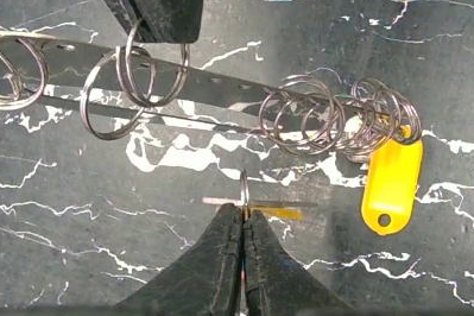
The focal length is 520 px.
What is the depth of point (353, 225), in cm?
23.8
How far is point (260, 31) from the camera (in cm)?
26.0
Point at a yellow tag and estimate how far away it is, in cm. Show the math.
Location: (393, 169)
Edge pixels: (382, 234), (399, 144)
Apparent span = √((399 - 382)² + (234 - 144)²) = 92 px
True span ≈ 4.1 cm
Depth = focal length × true span / apparent span = 520 × 4.1 / 92 = 23.2 cm
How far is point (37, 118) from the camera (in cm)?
29.1
